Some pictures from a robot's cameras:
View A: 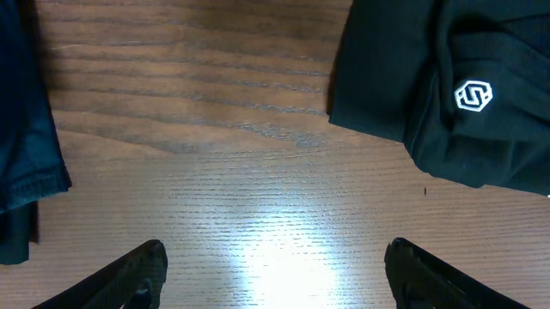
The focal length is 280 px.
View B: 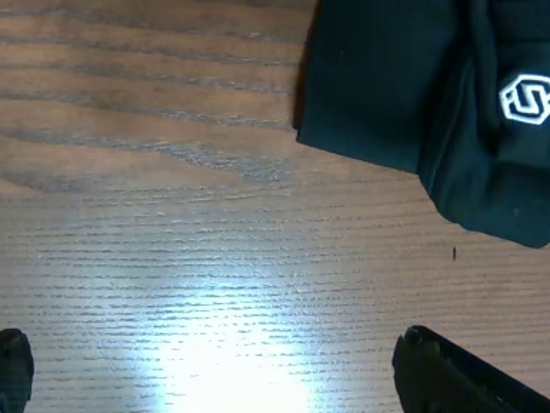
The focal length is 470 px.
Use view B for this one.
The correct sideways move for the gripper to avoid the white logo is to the left.
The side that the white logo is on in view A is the right.
